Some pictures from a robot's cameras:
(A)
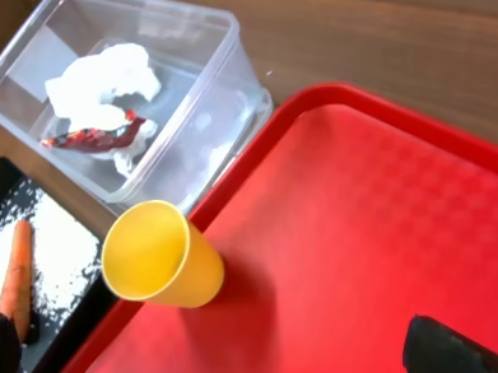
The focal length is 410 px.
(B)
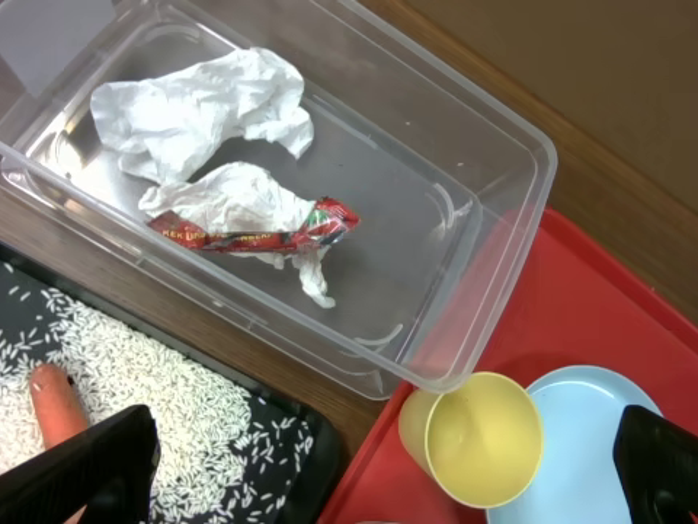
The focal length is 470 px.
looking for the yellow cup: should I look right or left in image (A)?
left
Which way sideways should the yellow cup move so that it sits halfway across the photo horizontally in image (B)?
left
